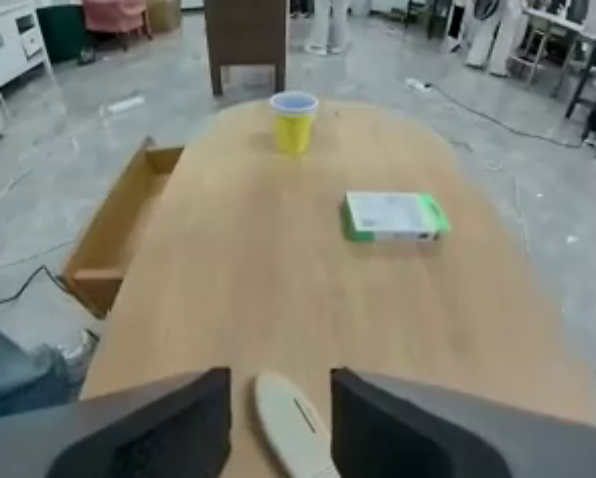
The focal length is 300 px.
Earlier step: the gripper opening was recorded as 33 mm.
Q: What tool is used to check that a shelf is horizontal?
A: A spirit level
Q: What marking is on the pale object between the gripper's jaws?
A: A short dark line
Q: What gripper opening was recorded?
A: 33 mm
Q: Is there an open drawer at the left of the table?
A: Yes, it's pulled out.
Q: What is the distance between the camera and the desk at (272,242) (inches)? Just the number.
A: 13.8
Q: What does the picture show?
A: A gripper's view of a light wooden table with a yellow cup, a green and white box and a pale elongated object on it, in a cluttered room with a grey floor.
